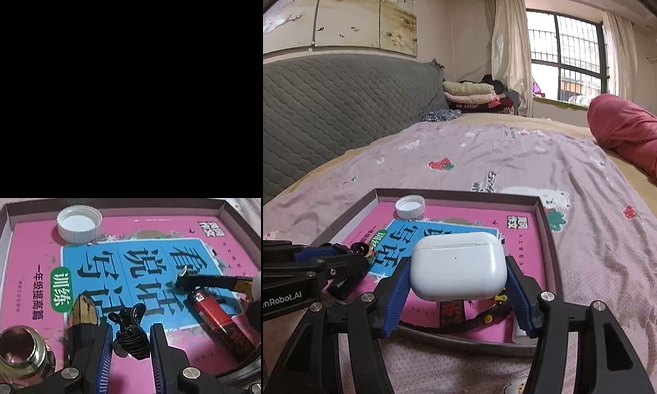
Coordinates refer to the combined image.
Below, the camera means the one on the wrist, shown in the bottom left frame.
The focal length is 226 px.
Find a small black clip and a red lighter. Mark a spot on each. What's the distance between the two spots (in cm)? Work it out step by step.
Small black clip: at (131, 335), depth ~ 11.8 cm
Red lighter: at (217, 317), depth ~ 18.3 cm
Gap in the image plane ~ 7.4 cm
Depth gap = 18.3 - 11.8 = 6.5 cm
Distance = sqrt(gap in the image plane**2 + depth gap**2) = sqrt(7.4**2 + 6.5**2) = 9.8 cm
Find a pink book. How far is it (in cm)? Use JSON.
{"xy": [148, 255], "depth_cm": 23.9}
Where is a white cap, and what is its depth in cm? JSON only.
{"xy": [79, 223], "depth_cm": 24.2}
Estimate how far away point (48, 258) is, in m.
0.216
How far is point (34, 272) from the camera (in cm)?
20.2
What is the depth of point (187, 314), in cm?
19.5
